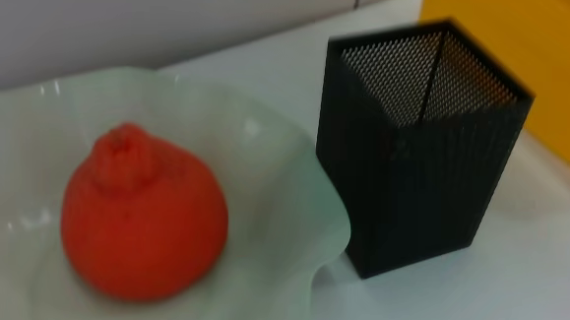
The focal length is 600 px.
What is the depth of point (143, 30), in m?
0.421
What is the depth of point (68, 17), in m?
0.385
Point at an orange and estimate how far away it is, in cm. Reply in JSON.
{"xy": [144, 216], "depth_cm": 26.7}
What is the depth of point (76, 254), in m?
0.275
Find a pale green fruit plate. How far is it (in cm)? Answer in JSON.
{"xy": [294, 264], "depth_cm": 28.4}
